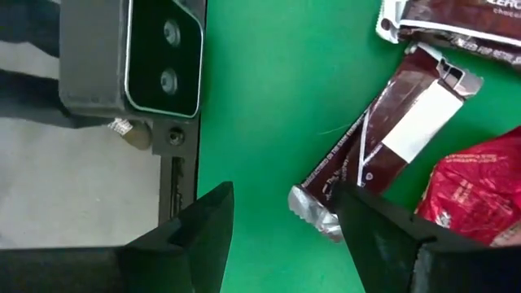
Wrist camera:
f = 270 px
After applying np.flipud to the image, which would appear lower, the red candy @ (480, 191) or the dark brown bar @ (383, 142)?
The dark brown bar
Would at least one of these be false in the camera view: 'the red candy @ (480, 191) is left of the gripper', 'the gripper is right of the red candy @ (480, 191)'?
Yes
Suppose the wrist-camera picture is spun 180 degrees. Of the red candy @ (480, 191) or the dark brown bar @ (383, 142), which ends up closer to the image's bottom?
The dark brown bar
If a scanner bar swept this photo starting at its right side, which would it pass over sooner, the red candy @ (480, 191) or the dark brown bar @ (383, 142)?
The red candy
